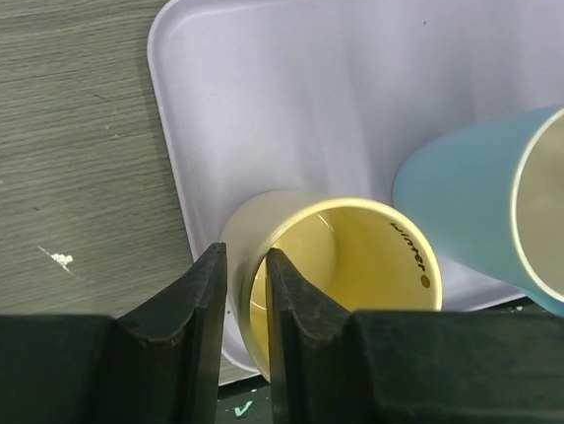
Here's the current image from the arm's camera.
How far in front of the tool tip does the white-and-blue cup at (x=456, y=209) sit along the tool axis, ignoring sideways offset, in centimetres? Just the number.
3.0
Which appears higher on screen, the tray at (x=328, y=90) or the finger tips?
The tray at (x=328, y=90).
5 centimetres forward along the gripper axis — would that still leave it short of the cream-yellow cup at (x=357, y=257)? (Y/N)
N.
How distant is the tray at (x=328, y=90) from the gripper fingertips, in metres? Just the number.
0.132
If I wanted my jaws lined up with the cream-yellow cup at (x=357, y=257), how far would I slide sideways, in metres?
0.059 to the right
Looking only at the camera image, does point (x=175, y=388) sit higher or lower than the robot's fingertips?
Lower.
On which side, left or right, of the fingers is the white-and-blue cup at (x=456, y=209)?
right
